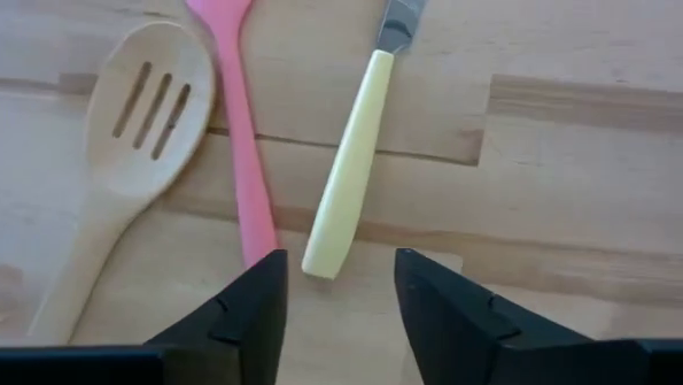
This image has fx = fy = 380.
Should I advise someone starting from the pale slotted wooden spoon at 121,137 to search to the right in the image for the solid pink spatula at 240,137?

yes

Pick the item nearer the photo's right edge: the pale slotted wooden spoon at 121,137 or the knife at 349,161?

the knife

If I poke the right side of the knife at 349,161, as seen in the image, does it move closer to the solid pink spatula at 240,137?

yes

